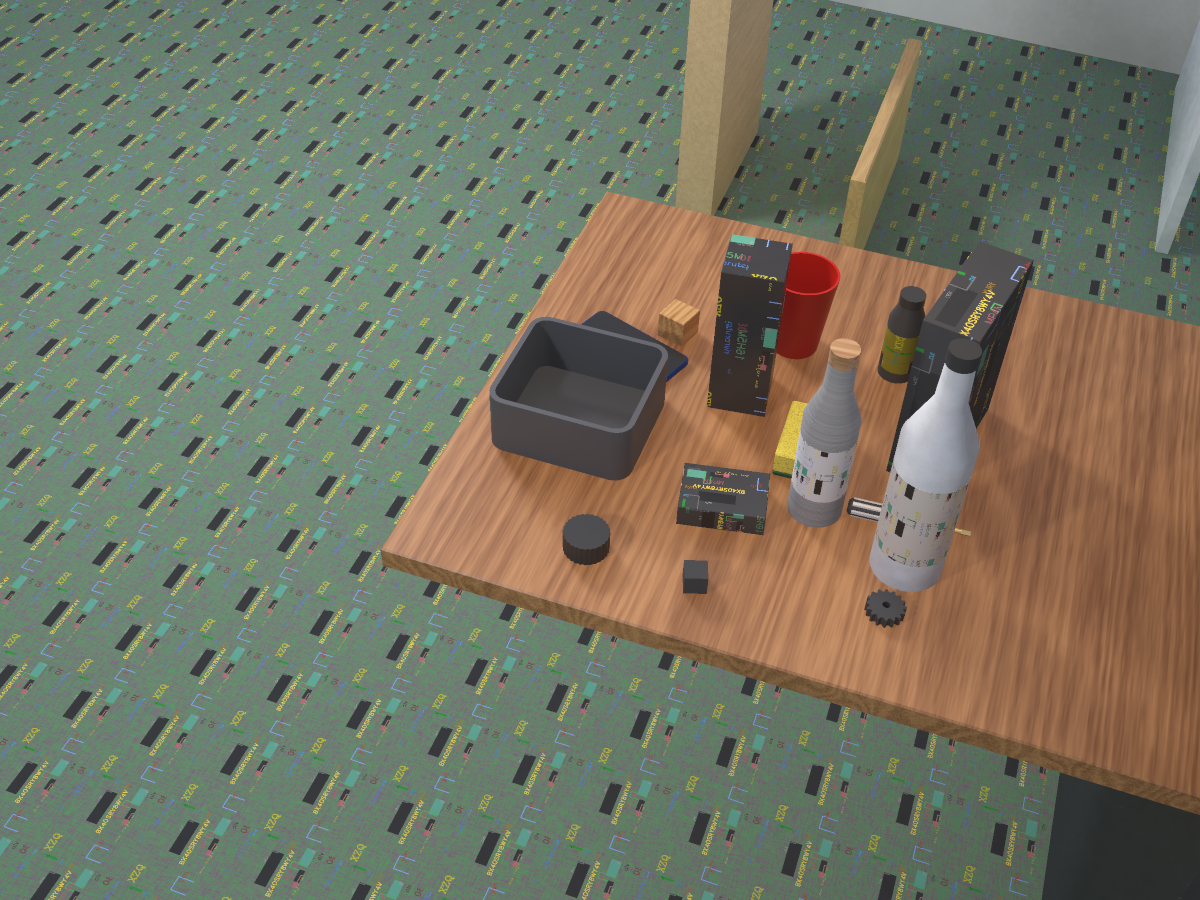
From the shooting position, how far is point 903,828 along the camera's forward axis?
2254 mm

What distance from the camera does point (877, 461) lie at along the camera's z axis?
1561 millimetres

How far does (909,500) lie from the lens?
1.340 m

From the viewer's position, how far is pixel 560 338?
5.321 ft

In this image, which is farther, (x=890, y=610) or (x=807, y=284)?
(x=807, y=284)

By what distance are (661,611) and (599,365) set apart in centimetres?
35.6

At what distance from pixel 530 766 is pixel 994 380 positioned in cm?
112.4

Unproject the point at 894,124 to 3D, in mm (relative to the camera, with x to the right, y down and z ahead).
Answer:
(702, -776, 3269)

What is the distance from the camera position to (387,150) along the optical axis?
11.907ft

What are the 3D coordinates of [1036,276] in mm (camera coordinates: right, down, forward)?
(1053, -419, 3306)

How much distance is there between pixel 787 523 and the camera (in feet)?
4.891

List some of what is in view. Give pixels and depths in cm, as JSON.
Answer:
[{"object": "box", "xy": [723, 499], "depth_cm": 147.5}, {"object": "bottle", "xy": [902, 335], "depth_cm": 160.3}]

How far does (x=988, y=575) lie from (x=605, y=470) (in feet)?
1.395

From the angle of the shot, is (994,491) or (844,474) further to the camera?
(994,491)

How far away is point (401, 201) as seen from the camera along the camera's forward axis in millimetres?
3468

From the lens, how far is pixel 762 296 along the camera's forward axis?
1486mm

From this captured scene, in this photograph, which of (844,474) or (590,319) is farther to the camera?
(590,319)

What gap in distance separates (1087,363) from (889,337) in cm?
26.9
